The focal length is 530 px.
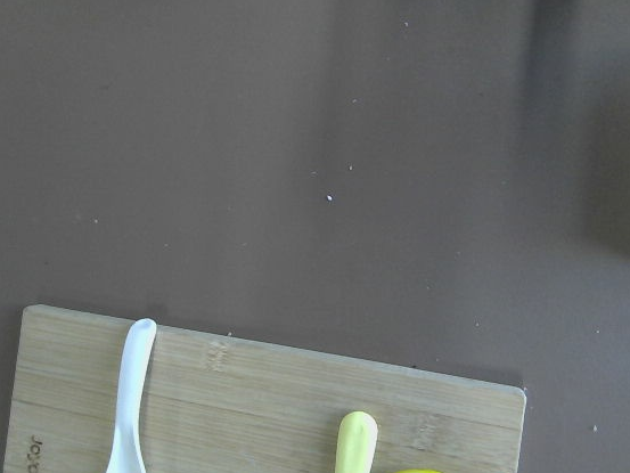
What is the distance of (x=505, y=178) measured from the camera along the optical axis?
12.38 inches

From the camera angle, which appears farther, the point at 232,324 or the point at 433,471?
the point at 232,324

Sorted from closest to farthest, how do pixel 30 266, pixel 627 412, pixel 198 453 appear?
1. pixel 627 412
2. pixel 198 453
3. pixel 30 266

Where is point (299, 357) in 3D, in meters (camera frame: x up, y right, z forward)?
(-0.074, -0.010, 0.323)

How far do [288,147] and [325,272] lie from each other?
8.5cm

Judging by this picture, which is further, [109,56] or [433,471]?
[109,56]

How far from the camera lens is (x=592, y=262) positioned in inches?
11.93

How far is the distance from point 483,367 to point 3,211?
35.1cm

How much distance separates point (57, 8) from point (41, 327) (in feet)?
0.747

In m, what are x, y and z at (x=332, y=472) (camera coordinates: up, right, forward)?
(-0.141, 0.010, 0.316)

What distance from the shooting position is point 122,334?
1.144 ft

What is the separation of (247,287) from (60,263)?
0.140 metres

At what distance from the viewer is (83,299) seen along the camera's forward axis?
37.4cm

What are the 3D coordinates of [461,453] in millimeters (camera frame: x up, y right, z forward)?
(-124, 84, 301)

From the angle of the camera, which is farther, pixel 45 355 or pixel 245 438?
pixel 45 355

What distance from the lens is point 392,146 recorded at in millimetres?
330

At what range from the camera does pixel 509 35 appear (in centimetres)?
31.6

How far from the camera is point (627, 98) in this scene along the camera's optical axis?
0.987ft

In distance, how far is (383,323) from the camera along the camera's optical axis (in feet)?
1.078

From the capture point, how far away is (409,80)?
328 mm

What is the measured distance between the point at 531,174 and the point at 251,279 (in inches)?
7.36

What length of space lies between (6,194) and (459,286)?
327 millimetres

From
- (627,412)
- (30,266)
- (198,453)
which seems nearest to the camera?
(627,412)
